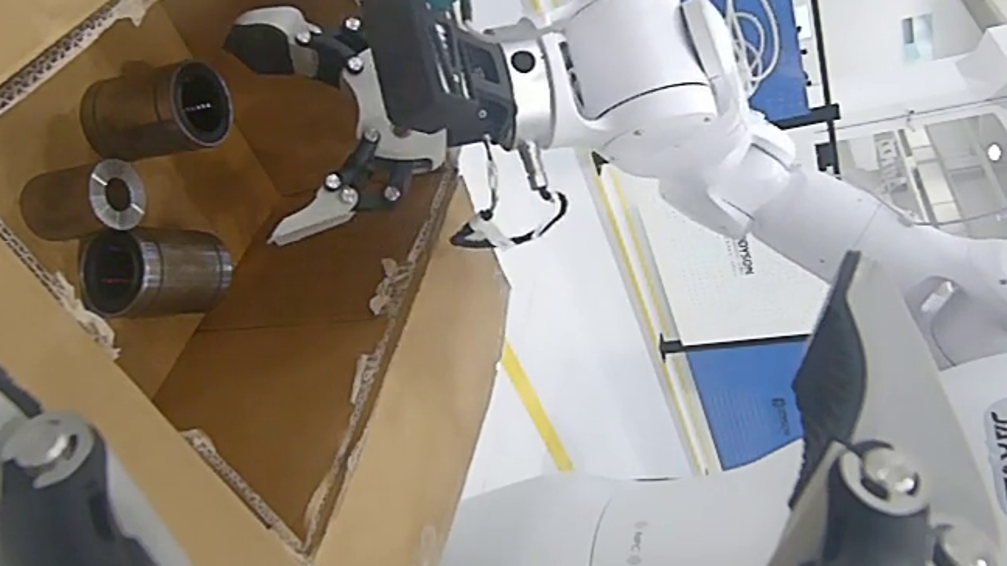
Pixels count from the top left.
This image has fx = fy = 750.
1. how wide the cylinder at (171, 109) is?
Just about 2in.
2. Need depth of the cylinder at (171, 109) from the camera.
Approximately 16in.
